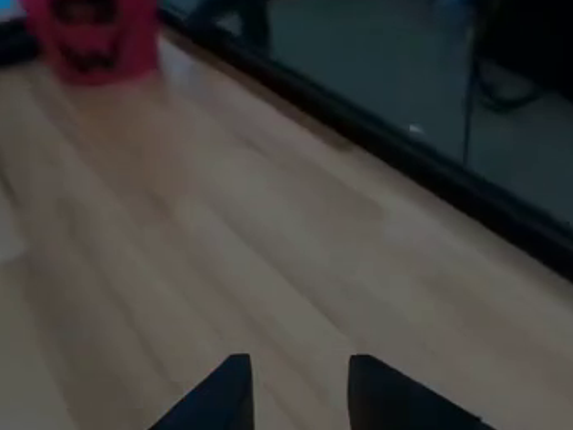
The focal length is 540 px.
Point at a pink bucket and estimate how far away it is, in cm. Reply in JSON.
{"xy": [87, 29], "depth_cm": 48.5}
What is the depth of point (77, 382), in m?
0.29
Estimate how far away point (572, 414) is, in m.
0.26
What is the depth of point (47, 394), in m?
0.28
